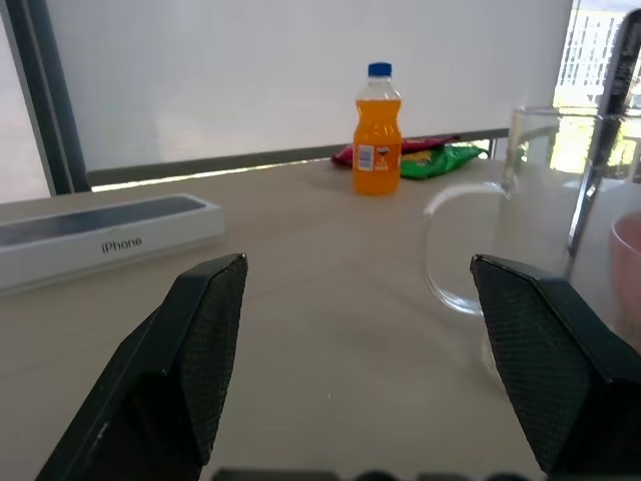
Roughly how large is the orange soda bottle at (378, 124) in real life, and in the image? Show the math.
Real size ≈ 16.2 cm
Edges: (374, 195), (382, 63)
Apparent size = √((382 − 374)² + (195 − 63)²) = 132 px
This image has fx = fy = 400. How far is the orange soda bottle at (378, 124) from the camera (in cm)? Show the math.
Distance = focal length × real size ÷ apparent size = 400 × 16.2 ÷ 132 = 49.1 cm
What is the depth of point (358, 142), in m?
0.507
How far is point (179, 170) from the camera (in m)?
0.743
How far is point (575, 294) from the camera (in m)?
0.071
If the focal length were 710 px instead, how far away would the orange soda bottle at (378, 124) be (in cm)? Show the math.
Distance = focal length × real size ÷ apparent size = 710 × 16.2 ÷ 132 = 87.1 cm
